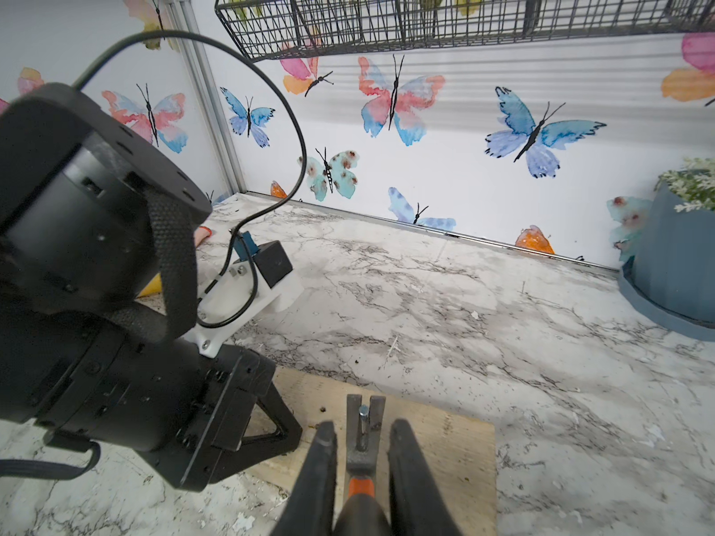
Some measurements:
How far back from the lens is pixel [609, 126], in mm? Tell me briefly.
The distance from the camera to pixel [609, 126] is 378 mm.
Estimate how far from the lens pixel [198, 127] is. Report lengths in mm. Tell me briefly.
The distance from the camera to pixel [198, 127] is 656 mm.
Does the camera see pixel [124, 324] from a shorter distance than pixel [544, 335]? Yes or no?
yes
Between pixel [494, 399] and pixel [0, 289], which is at greater depth? Tell me briefly.
As for pixel [494, 399] and pixel [0, 289], the farther away is pixel [494, 399].
Need depth of pixel [435, 213] from the camera. Report lengths in mm. Tell me briefly.
Looking through the camera, pixel [435, 213] is about 554 mm away.
Roughly how far is pixel [435, 213] from pixel [609, 126] in the actual scene, in mm? Tell me briefly.
distance from pixel [435, 213] to pixel [609, 126] is roughly 257 mm
